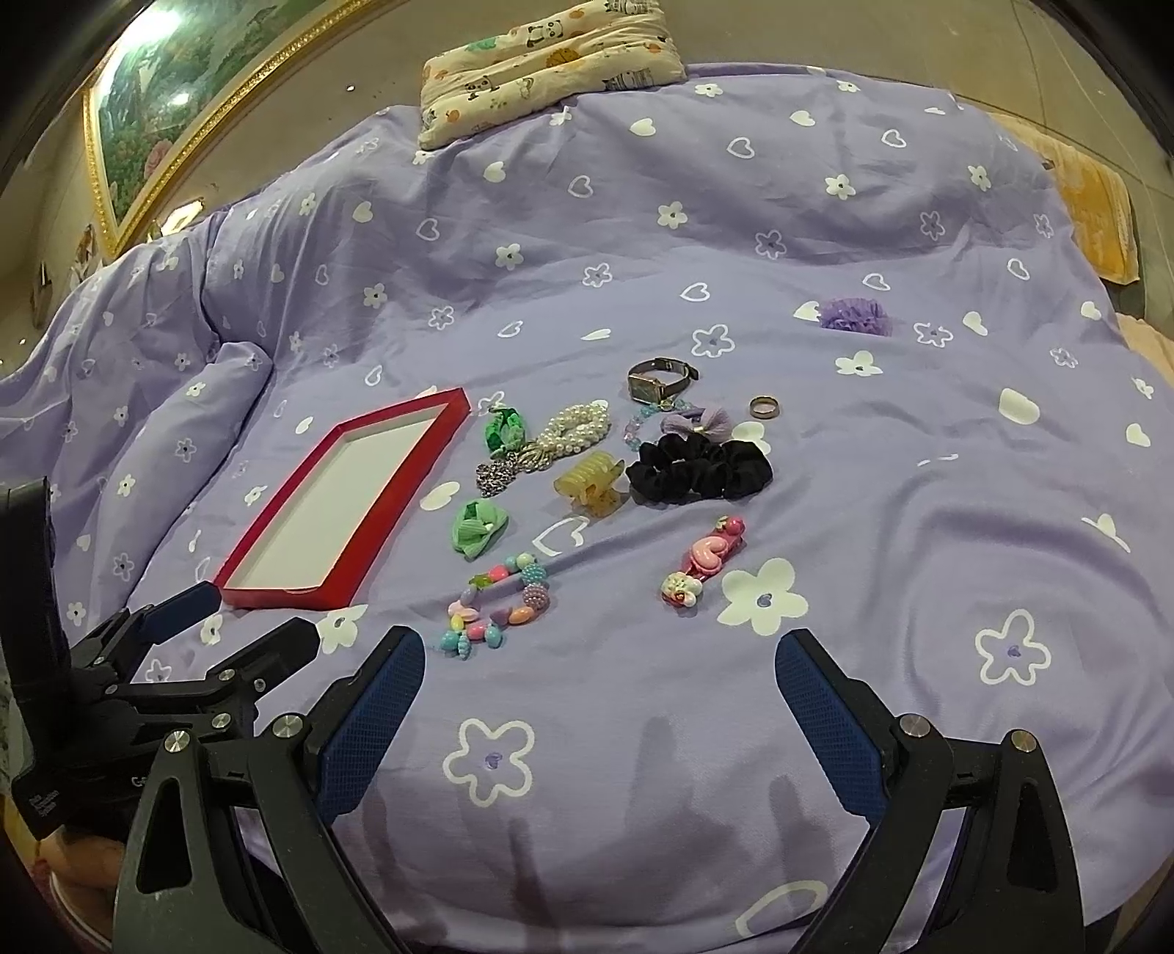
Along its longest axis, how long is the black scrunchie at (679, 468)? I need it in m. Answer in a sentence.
The length of the black scrunchie at (679, 468) is about 0.092 meters.
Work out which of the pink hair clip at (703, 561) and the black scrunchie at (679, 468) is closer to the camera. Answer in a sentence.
When the pink hair clip at (703, 561) and the black scrunchie at (679, 468) are compared by distance to the camera, the closer is the pink hair clip.
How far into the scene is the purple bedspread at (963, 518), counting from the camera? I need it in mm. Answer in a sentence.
The purple bedspread at (963, 518) sits 187 millimeters from the camera.
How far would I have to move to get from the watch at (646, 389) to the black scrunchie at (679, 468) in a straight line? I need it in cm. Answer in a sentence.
Between the watch at (646, 389) and the black scrunchie at (679, 468), the distance is 12.9 centimeters.
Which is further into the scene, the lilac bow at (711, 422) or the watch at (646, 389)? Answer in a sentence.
Of the lilac bow at (711, 422) and the watch at (646, 389), the more distant from the viewpoint is the watch.
